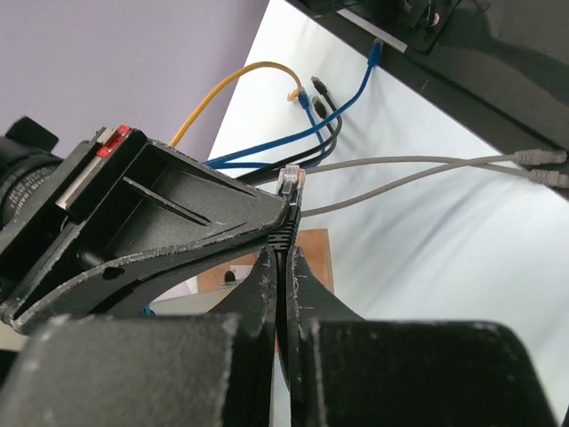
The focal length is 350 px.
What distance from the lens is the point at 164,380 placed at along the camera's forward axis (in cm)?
3.1

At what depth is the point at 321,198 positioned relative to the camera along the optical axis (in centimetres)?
55.2

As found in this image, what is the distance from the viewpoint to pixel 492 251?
0.37 metres

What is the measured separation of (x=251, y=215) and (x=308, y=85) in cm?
45.9

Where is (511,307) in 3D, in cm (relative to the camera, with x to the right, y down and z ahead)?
(23.4, 9.5, 35.9)

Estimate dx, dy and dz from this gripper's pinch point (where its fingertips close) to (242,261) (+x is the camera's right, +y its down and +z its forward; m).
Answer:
(-0.089, 0.074, 0.551)

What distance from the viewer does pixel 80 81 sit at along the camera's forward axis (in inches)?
24.33

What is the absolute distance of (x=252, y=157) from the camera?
0.68m

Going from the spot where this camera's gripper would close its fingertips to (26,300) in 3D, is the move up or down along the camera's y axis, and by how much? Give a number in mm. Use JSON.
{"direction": "down", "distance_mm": 19}

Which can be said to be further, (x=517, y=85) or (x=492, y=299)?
(x=492, y=299)

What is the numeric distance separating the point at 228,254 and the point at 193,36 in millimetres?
636

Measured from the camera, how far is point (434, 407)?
0.03 metres

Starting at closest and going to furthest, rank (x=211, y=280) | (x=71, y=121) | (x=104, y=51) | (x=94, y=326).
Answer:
(x=94, y=326) < (x=104, y=51) < (x=71, y=121) < (x=211, y=280)

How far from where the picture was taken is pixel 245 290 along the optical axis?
0.321 ft

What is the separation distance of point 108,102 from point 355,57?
47.7 centimetres

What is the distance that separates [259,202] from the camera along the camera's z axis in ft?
0.53

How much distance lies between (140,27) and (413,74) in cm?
48.2

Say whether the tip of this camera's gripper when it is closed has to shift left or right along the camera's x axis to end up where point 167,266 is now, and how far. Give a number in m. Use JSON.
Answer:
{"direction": "left", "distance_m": 0.054}

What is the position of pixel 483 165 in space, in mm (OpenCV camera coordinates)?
(208, -54, 366)

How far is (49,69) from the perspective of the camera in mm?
583

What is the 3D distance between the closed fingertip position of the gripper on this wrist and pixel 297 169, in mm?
47

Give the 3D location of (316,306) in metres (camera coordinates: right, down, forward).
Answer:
(0.007, 0.022, 0.086)

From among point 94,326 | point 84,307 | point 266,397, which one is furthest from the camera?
point 84,307

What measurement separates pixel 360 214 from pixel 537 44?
0.27 meters

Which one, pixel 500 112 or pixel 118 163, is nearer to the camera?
pixel 118 163

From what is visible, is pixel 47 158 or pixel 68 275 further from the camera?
pixel 47 158

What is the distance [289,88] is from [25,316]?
53.3 centimetres
